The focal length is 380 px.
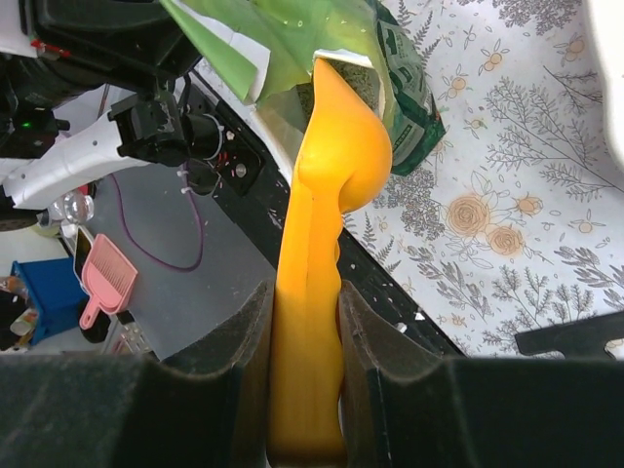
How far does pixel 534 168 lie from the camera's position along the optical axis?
0.340m

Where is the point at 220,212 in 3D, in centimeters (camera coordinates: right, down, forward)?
(-14.2, -4.1, 59.4)

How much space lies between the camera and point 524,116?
34.0 centimetres

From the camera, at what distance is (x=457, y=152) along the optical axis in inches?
14.85

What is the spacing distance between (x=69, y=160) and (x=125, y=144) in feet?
0.274

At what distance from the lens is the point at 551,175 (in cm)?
33.4

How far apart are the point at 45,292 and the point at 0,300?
20.6 cm

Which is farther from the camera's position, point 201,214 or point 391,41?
point 201,214

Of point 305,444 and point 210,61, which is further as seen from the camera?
point 210,61

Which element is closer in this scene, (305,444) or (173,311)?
(305,444)

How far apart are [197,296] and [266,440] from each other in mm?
592

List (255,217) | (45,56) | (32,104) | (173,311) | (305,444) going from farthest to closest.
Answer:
1. (173,311)
2. (255,217)
3. (32,104)
4. (45,56)
5. (305,444)

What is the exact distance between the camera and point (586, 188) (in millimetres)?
321

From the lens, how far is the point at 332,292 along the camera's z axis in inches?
5.12

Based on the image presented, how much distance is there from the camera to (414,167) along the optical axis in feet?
1.291

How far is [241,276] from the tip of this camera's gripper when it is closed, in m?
0.452

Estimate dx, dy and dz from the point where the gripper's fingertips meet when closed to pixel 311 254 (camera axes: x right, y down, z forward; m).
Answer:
(0.001, -0.013, -0.012)

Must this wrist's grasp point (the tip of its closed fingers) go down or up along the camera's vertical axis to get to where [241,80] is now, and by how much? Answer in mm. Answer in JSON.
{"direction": "up", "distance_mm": 96}

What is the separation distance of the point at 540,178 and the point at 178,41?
0.318 m

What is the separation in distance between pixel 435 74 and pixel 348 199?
272 millimetres

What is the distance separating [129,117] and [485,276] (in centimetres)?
44.2

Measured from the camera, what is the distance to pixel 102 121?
18.28 inches

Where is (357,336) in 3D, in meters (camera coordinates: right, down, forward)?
(0.010, 0.023, 0.089)

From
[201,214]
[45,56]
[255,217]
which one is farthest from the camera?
[201,214]

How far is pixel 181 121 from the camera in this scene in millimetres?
492

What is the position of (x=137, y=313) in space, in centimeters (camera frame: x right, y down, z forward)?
(-36.2, 15.6, 79.0)

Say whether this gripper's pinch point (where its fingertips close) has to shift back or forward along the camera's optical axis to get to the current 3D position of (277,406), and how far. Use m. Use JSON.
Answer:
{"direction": "back", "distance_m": 0.044}
